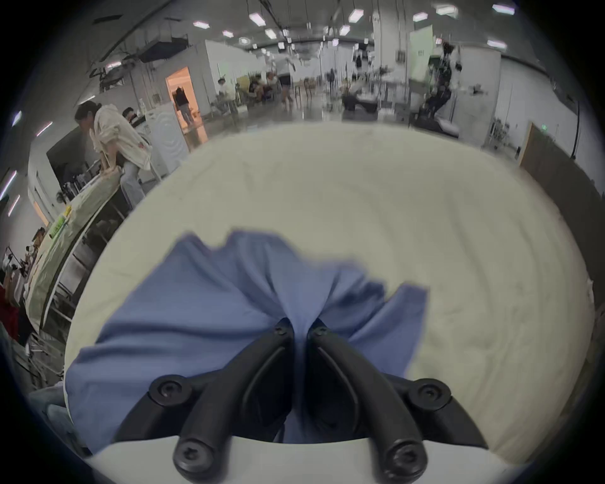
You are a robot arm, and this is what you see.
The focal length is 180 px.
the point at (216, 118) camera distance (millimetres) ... 4522
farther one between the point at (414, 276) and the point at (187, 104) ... point at (187, 104)
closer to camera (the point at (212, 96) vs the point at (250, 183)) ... point at (250, 183)
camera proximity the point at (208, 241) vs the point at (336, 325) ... point at (336, 325)
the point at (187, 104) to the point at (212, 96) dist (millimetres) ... 1293
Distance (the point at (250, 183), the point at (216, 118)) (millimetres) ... 6405
